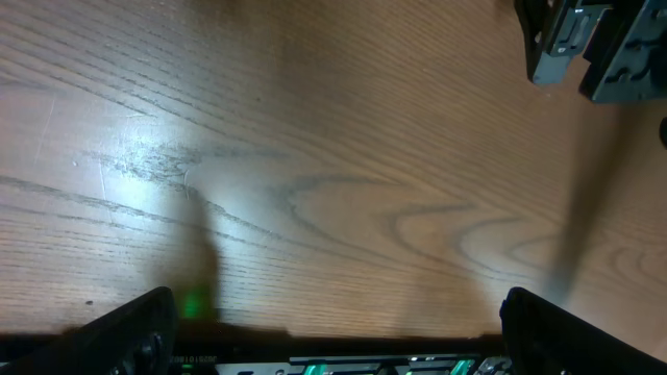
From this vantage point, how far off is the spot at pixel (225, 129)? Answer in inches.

Its depth is about 9.3 in.

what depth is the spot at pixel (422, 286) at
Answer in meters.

It's roughly 0.398 m from the lens.

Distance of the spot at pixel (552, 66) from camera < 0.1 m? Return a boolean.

false

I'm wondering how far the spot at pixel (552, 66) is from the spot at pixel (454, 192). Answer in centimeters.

Around 15.8 cm.

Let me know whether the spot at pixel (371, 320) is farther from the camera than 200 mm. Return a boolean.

true

